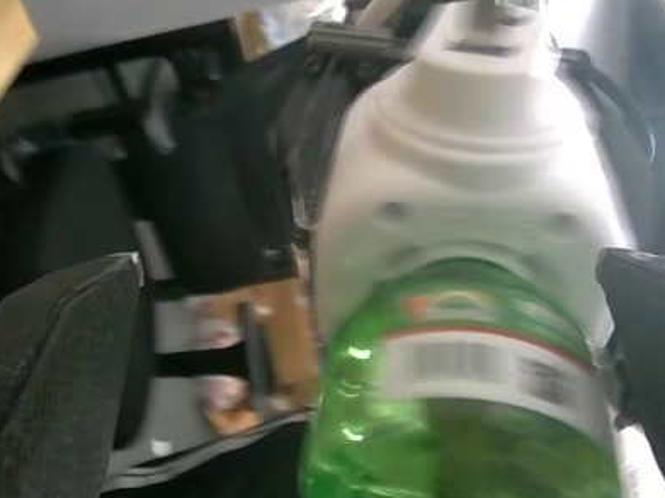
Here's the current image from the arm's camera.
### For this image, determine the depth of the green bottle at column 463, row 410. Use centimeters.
Approximately 8.9 centimeters.

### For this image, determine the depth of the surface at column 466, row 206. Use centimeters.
Approximately 10.9 centimeters.

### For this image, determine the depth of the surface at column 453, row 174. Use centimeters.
Approximately 10.8 centimeters.

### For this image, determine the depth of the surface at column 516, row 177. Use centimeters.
Approximately 10.8 centimeters.

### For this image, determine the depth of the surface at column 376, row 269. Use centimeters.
Approximately 11.4 centimeters.

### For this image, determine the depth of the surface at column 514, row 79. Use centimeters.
Approximately 10.8 centimeters.

